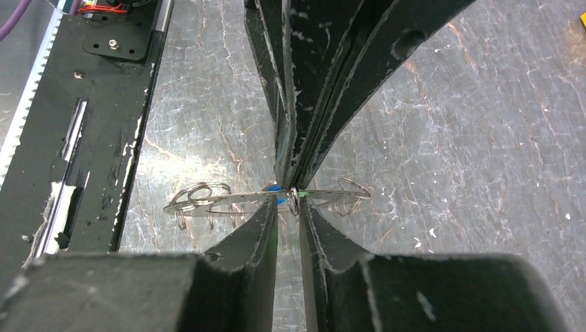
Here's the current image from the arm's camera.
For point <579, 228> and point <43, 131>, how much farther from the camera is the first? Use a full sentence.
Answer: With point <43, 131> set to zero depth, point <579, 228> sits at 7.6 cm.
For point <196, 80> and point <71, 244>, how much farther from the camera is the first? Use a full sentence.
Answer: With point <71, 244> set to zero depth, point <196, 80> sits at 6.9 cm.
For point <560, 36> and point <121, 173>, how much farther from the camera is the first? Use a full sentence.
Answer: With point <121, 173> set to zero depth, point <560, 36> sits at 16.6 cm.
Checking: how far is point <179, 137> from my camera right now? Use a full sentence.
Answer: The camera sees point <179, 137> at a depth of 34.4 cm.
